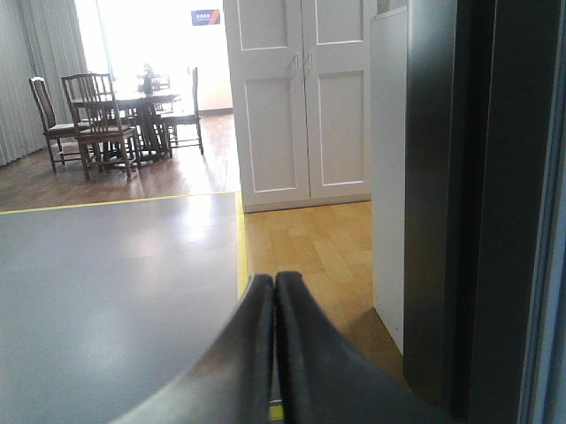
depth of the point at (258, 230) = 2.57m
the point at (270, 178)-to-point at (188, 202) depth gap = 0.43m
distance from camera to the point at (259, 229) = 2.58m
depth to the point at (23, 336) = 1.79m
